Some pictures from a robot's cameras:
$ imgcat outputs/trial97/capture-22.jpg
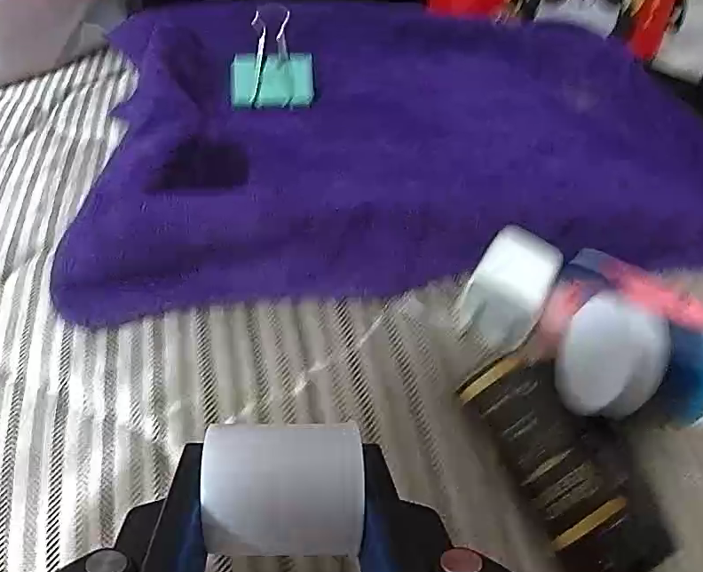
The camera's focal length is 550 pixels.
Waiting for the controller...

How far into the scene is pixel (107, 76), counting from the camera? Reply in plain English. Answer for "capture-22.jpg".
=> Roughly 30.0 cm from the viewpoint.
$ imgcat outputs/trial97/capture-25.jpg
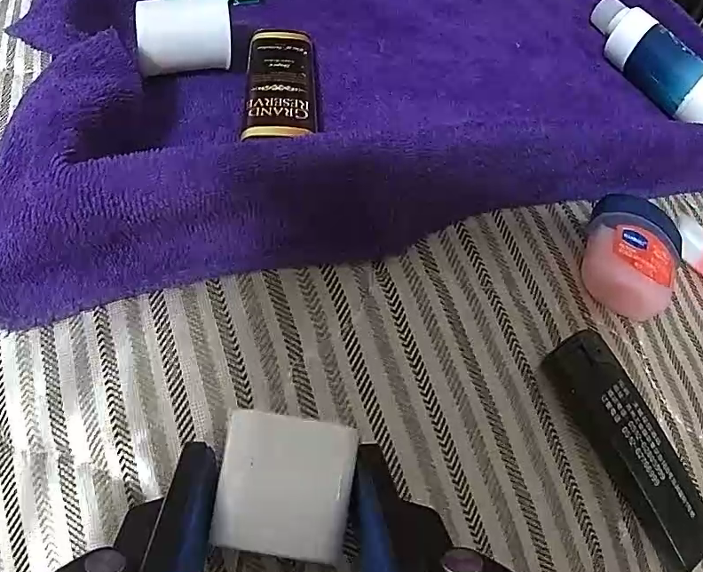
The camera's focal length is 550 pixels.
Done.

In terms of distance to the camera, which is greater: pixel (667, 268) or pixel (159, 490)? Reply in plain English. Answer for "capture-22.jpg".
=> It would be pixel (667, 268).
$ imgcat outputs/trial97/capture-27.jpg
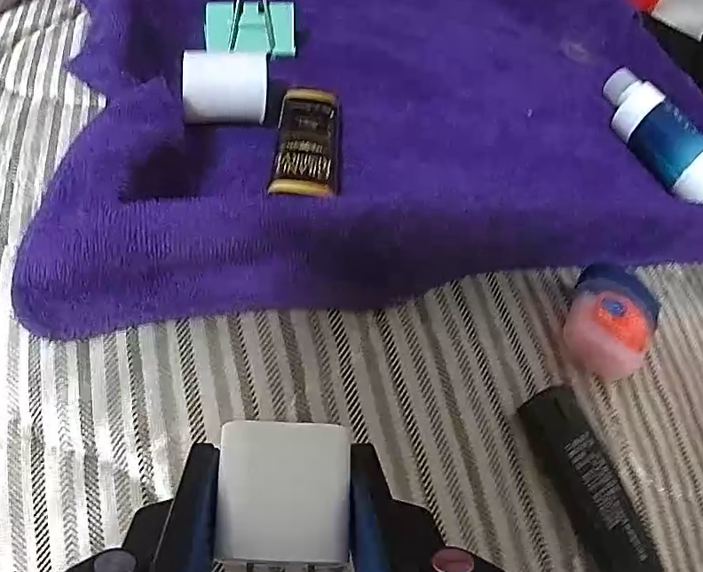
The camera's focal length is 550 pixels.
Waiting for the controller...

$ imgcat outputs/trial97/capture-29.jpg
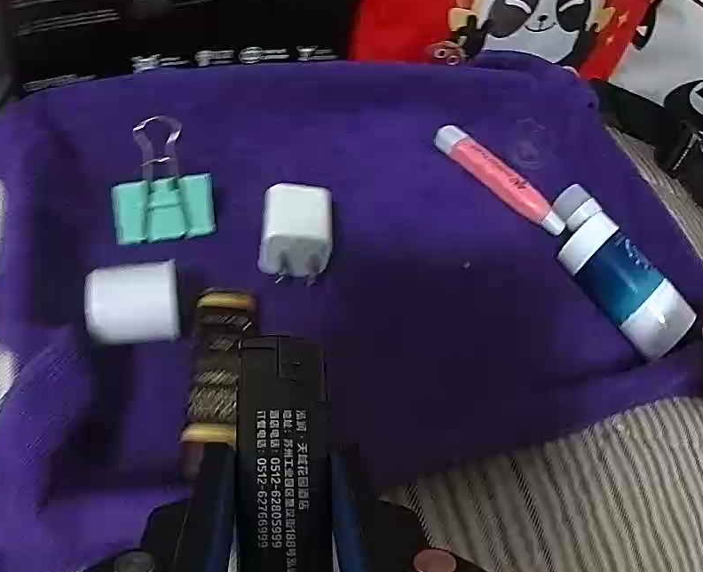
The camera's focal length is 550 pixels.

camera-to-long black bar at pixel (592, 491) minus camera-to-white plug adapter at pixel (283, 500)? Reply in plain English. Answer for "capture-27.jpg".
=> The long black bar at pixel (592, 491) sits 5.1 cm further back.
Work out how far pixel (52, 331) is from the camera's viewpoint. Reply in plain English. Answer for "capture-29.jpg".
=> Around 16.1 cm.
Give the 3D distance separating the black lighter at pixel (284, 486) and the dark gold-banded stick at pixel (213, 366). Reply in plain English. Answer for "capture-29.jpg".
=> About 8.8 cm apart.
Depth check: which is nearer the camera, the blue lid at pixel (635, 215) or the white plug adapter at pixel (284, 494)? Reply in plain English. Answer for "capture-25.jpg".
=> The white plug adapter is in front.
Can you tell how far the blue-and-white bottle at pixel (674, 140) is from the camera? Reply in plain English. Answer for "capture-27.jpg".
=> Approximately 23.9 cm.
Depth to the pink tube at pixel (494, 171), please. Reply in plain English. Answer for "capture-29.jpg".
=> It's roughly 29.1 cm from the lens.
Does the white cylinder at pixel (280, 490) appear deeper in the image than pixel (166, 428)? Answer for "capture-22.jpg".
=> No.
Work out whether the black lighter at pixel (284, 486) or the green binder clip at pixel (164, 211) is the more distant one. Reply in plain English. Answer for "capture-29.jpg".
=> The farther one is the green binder clip.
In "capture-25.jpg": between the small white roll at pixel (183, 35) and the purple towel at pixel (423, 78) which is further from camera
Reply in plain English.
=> The purple towel, it's more distant.
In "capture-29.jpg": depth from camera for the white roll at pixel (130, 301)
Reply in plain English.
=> I'd estimate 18.1 cm.
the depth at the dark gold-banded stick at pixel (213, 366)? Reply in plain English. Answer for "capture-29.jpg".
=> 19.0 cm or so.
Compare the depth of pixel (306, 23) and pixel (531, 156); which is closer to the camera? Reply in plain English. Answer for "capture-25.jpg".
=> It's pixel (531, 156).
